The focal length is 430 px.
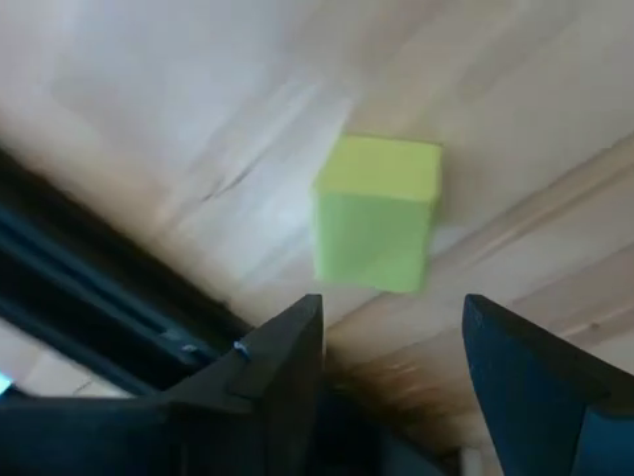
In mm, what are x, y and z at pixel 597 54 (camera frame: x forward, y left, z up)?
(96, -68, 44)

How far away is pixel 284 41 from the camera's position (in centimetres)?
11.8

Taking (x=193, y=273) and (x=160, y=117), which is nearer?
(x=160, y=117)

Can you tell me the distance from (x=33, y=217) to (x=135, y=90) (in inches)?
2.90

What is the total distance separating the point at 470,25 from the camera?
0.101 metres

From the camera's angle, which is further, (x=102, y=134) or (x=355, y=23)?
(x=102, y=134)

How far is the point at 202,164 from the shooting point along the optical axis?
0.497ft

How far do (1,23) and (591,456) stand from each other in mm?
184

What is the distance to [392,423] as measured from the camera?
8.77 inches

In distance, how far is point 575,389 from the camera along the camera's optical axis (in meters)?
0.060

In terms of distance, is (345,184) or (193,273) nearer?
(345,184)

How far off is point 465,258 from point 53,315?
0.188 meters

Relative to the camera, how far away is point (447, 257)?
147 millimetres

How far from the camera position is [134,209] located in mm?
174

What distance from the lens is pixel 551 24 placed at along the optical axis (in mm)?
96

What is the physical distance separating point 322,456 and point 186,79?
0.158 m

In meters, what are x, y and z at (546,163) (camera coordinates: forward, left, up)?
(0.116, -0.066, 0.021)

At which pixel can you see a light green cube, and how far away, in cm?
(378,213), 11.2 cm
